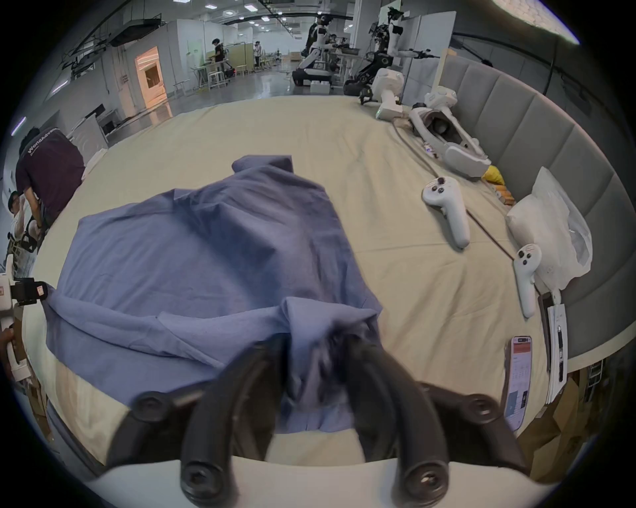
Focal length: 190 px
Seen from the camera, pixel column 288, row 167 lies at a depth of 23.4 centimeters.
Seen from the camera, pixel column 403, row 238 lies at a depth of 23.5 centimeters.
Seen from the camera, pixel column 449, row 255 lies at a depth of 22.8 centimeters.
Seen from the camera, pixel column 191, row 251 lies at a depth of 20.3 centimeters.
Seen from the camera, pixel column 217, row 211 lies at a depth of 18.7 centimeters.
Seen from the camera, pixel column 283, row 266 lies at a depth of 16.4 centimeters.
